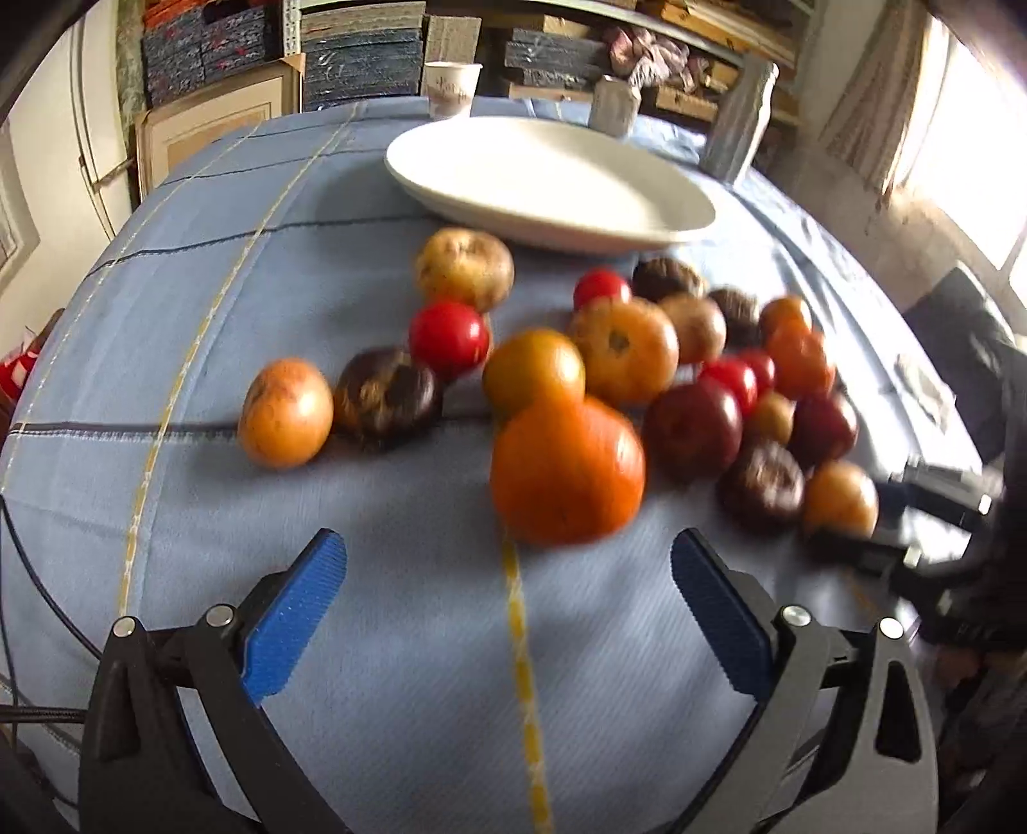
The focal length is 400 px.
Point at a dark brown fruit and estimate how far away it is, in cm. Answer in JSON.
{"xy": [386, 395], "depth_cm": 13.4}
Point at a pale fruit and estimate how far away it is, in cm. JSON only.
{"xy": [461, 265], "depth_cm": 15.8}
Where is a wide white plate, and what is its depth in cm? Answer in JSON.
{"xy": [526, 181], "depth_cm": 27.7}
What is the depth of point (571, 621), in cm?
11.4
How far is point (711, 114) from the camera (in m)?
0.942
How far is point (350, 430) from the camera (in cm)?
13.3
